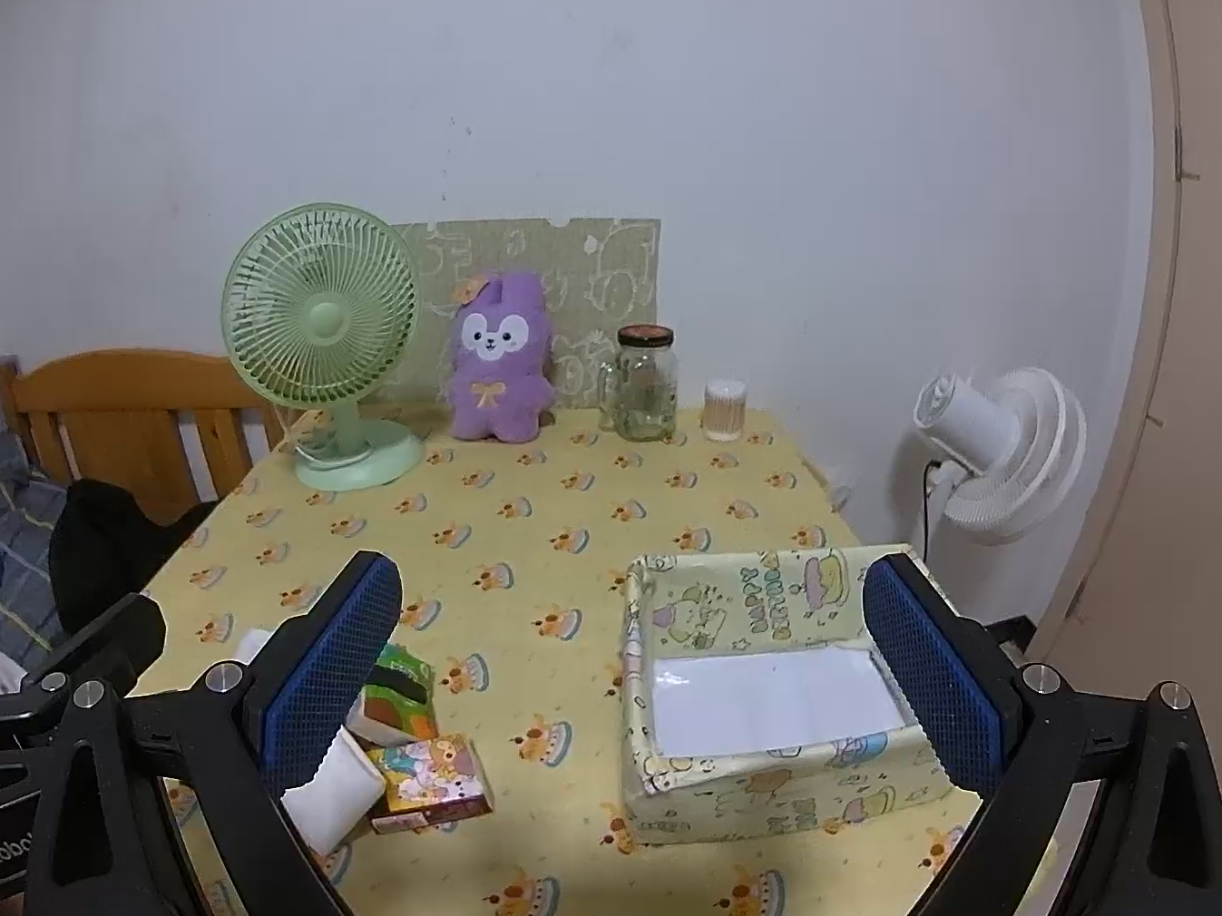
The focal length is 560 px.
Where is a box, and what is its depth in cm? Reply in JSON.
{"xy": [763, 634], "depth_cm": 35.2}
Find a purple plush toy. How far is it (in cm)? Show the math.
Location: (501, 388)
Edge pixels: (501, 276), (501, 440)
Apparent size = 440 - 276 = 164 px
Actual size ~ 22.1 cm
Distance = focal length * actual size / apparent size = 560 * 22.1 / 164 = 75.5 cm
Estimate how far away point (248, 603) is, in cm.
38.6
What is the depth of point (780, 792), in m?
0.21
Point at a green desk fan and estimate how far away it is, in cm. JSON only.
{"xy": [319, 298], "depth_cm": 47.4}
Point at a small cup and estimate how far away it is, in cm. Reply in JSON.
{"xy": [723, 421], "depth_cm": 73.3}
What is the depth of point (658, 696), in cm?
33.1
